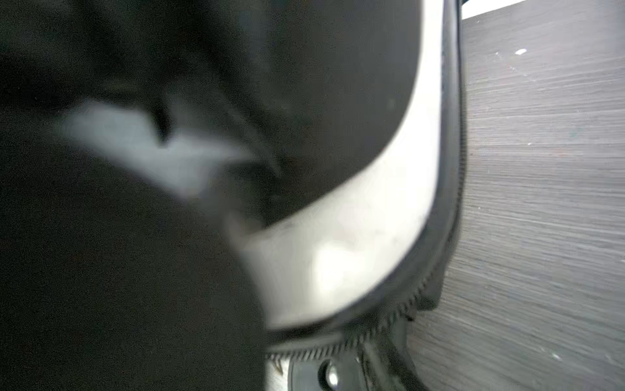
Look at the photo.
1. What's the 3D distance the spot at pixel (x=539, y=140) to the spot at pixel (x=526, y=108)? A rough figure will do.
0.04 meters
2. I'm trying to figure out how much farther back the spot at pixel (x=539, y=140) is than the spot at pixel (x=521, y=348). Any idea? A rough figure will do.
0.05 meters
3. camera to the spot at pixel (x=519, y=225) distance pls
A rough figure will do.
0.15 meters
